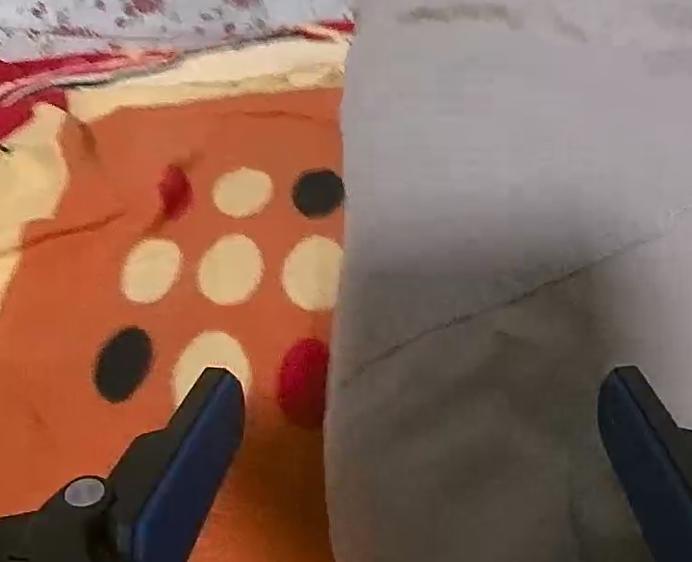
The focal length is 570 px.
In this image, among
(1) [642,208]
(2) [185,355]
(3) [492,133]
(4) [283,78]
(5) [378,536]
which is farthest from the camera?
(4) [283,78]

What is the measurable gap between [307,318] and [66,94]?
0.280 metres

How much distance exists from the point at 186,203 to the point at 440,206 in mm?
150

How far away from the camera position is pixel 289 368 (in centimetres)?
20.6

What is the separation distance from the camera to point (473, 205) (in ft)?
0.517

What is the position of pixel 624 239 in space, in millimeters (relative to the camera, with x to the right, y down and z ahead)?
(73, -10, 138)

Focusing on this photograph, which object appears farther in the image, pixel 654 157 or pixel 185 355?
pixel 185 355

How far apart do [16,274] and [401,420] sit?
0.216 metres

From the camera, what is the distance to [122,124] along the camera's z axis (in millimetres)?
329

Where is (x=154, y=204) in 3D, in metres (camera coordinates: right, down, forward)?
(-0.091, -0.034, 0.258)

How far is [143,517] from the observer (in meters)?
0.076

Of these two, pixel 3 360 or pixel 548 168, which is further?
pixel 3 360

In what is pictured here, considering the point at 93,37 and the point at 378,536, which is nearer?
the point at 378,536

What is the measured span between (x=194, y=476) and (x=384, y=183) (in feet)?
0.367

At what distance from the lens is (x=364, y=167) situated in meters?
0.185

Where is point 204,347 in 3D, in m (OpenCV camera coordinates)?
(-0.054, 0.026, 0.213)

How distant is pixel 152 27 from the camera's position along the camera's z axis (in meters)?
0.377

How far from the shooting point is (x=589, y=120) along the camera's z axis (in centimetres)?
16.2

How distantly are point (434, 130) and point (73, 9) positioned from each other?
0.344 meters

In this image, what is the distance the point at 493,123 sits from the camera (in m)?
0.172

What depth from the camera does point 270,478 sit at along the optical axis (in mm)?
182

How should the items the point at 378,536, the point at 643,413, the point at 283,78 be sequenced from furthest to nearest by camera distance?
the point at 283,78 > the point at 378,536 > the point at 643,413

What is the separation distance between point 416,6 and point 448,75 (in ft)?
0.169
